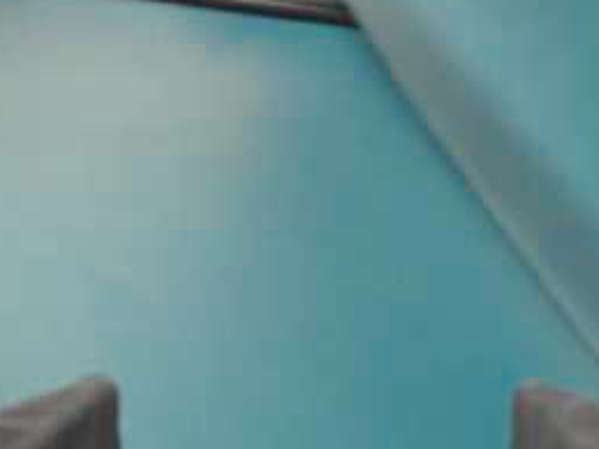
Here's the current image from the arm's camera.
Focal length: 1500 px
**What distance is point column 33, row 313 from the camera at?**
Around 585mm.

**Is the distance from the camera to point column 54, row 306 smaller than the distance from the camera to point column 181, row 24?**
Yes.

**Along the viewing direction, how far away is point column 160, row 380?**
Around 567mm.

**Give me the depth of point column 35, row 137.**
Around 715mm.

